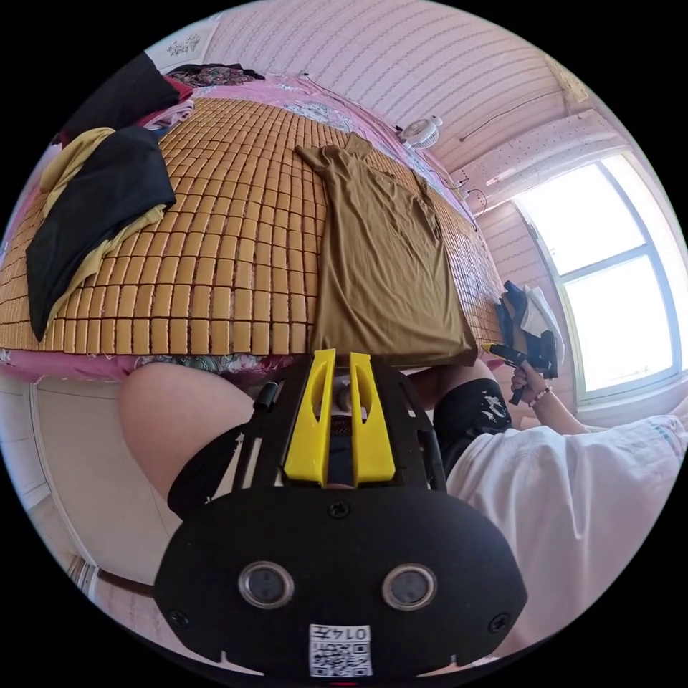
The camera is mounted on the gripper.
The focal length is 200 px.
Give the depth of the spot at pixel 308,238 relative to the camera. 306 mm
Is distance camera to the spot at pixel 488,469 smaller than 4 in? No
